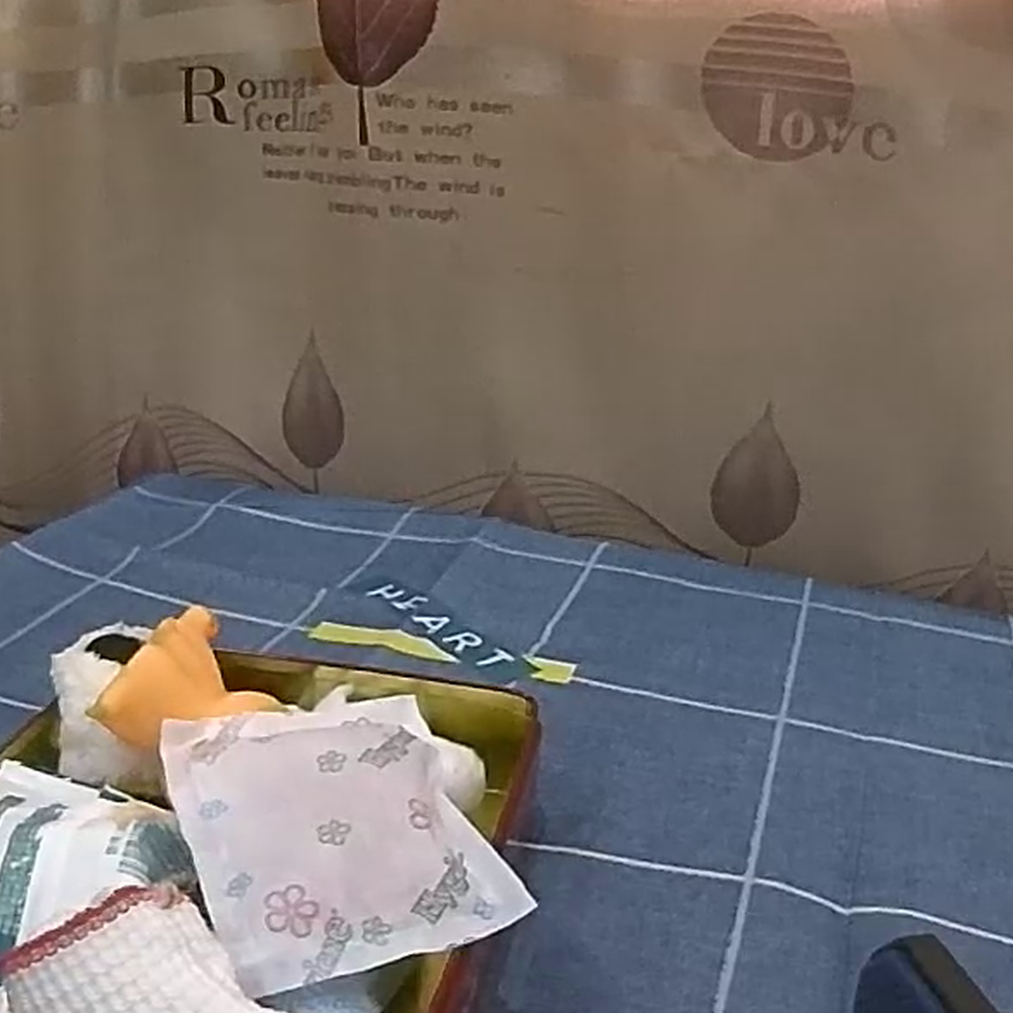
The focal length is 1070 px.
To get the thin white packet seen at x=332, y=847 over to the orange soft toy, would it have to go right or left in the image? left
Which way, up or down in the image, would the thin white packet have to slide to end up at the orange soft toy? up
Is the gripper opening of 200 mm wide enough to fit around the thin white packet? yep
